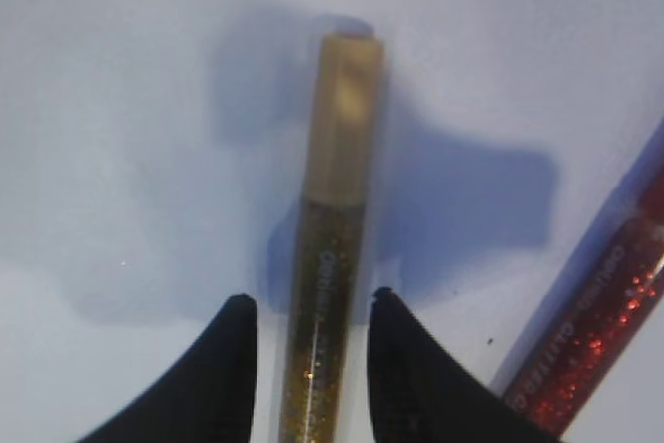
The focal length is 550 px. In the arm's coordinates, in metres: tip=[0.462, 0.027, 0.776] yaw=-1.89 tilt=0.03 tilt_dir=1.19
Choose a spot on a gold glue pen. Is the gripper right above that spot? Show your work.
Gold glue pen: pixel (332, 262)
Going straight down, the gripper lands at: (314, 327)
Error right in the image ≈ 0.003 m
Error up in the image ≈ 0.016 m
Image right, in the arm's axes = (cos(yaw), sin(yaw)) = (cos(-1.89), sin(-1.89)) = (-0.314, -0.949)
Image up, in the arm's axes = (-sin(yaw), cos(yaw)) = (0.949, -0.314)
Move = error right × image right + error up × image up = 0.003 × (-0.314, -0.949) + 0.016 × (0.949, -0.314) = (0.014, -0.008) m
Goal = tip + move = (0.462, 0.027) + (0.014, -0.008) = (0.476, 0.019) m
Distance to move = √(0.014² + (-0.008)²) = 0.016 m
Lined up (within 0.02 m)? 0.016 < 0.02, so yes
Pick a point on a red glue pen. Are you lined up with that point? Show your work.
Red glue pen: pixel (602, 308)
Going straight down, the gripper lands at: (314, 327)
Error right in the image ≈ 0.061 m
Error up in the image ≈ 0.006 m
Image right, in the arm's axes = (cos(yaw), sin(yaw)) = (cos(-1.89), sin(-1.89)) = (-0.314, -0.949)
Image up, in the arm's axes = (-sin(yaw), cos(yaw)) = (0.949, -0.314)
Move = error right × image right + error up × image up = 0.061 × (-0.314, -0.949) + 0.006 × (0.949, -0.314) = (-0.013, -0.060) m
Goal = tip + move = (0.462, 0.027) + (-0.013, -0.060) = (0.449, -0.033) m
Distance to move = √((-0.013)² + (-0.060)²) = 0.061 m
Lined up (within 0.02 m)? 0.061 ≥ 0.02, so no
